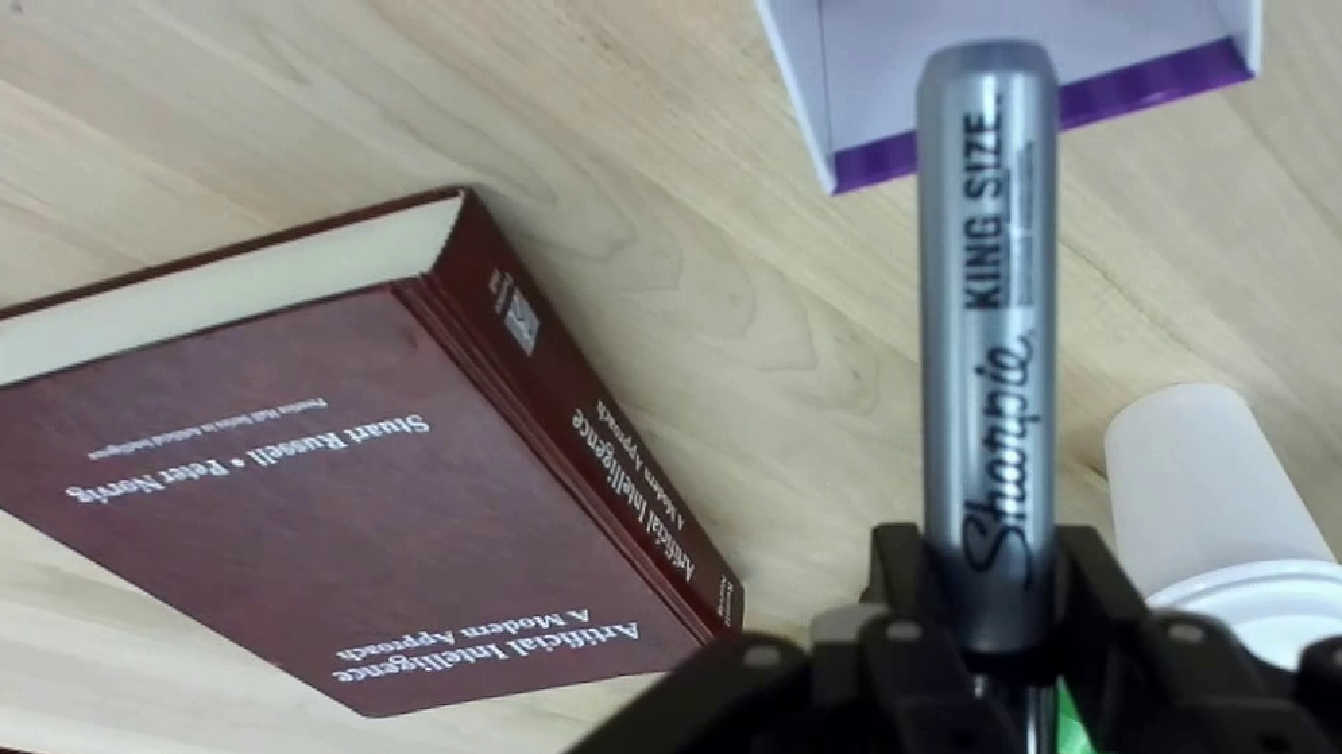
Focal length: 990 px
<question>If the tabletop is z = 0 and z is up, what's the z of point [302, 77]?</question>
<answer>0.0 cm</answer>
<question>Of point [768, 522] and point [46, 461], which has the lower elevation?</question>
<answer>point [768, 522]</answer>
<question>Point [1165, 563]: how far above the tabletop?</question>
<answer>7.6 cm</answer>
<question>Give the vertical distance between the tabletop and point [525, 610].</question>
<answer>3.8 cm</answer>
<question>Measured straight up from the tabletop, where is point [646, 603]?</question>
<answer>3.8 cm</answer>
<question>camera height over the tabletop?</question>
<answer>24.1 cm</answer>
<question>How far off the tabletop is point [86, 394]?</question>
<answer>3.7 cm</answer>
